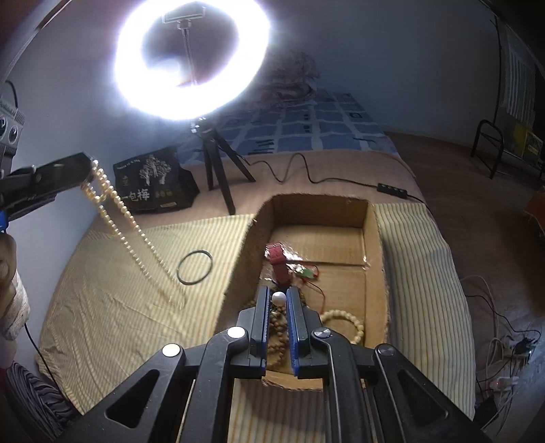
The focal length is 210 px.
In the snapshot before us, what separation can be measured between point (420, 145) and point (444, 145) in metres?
0.316

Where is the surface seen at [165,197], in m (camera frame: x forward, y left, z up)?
(0.443, 0.257, 0.093)

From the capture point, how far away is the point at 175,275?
338 mm

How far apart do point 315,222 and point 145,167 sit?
412 millimetres

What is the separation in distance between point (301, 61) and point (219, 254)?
1015 mm

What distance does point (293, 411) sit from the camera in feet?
0.590

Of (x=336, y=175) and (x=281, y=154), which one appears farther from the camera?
(x=281, y=154)

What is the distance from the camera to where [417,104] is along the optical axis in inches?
43.83

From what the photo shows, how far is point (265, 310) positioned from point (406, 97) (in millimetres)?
1811

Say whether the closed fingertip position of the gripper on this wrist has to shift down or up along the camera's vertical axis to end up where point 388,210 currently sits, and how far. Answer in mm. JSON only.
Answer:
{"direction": "up", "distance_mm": 86}

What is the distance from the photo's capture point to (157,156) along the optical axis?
40.2 centimetres

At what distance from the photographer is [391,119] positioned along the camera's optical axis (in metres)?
1.284

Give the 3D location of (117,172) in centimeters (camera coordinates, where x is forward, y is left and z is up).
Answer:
(43.4, 42.9, 17.4)

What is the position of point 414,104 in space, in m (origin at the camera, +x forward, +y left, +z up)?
(1.127, -1.099, 1.034)

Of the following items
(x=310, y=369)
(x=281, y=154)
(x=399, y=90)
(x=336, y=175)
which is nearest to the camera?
(x=310, y=369)

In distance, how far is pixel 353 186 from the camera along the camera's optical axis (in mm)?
427

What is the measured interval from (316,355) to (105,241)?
60.3 cm

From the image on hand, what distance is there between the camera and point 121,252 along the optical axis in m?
0.401

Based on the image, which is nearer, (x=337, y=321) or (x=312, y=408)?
(x=312, y=408)

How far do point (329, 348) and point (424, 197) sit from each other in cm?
107.8

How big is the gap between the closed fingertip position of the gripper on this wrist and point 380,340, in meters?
0.133

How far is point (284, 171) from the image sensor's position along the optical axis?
19.81 inches

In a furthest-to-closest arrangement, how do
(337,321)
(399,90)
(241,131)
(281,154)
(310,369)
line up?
1. (399,90)
2. (241,131)
3. (281,154)
4. (337,321)
5. (310,369)

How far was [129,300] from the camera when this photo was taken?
1.026 ft

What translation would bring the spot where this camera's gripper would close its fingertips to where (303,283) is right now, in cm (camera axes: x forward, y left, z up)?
(16.0, -4.0, -3.0)

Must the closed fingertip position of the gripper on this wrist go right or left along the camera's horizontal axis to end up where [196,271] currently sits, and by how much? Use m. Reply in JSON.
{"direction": "left", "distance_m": 0.133}
